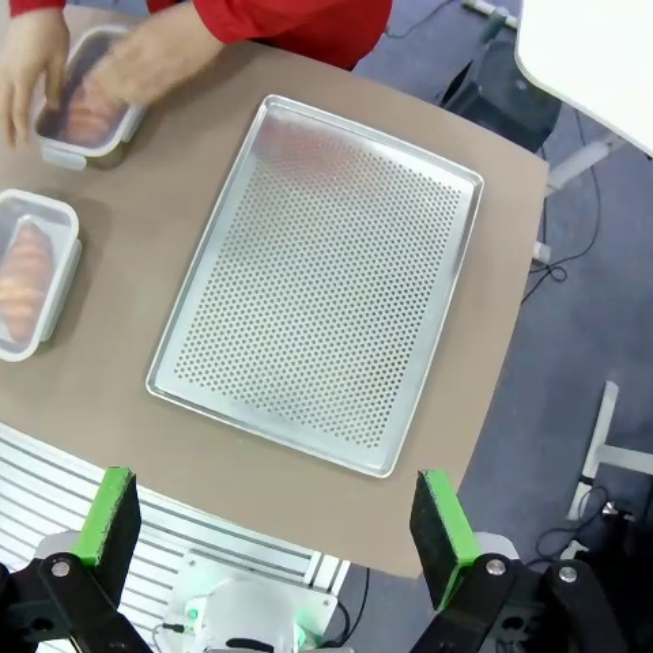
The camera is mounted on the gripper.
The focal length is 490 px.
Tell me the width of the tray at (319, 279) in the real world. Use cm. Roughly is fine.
about 31 cm
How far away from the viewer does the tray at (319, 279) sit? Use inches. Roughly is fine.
about 23 in
